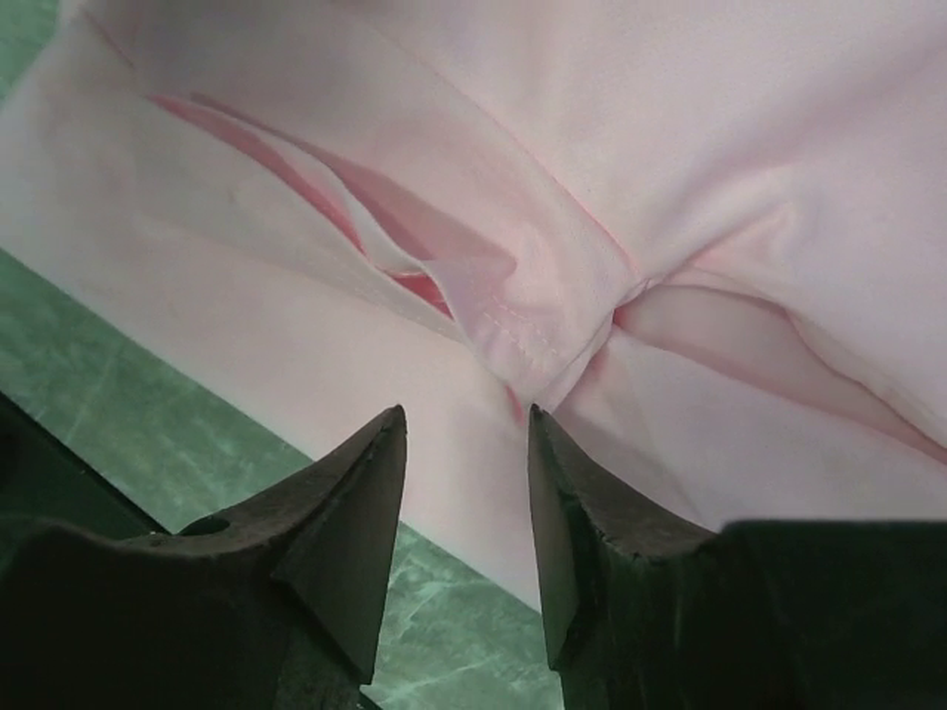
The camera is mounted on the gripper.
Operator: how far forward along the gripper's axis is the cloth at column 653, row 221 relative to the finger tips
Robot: 0.050 m
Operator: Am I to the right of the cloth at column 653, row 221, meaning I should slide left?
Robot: no
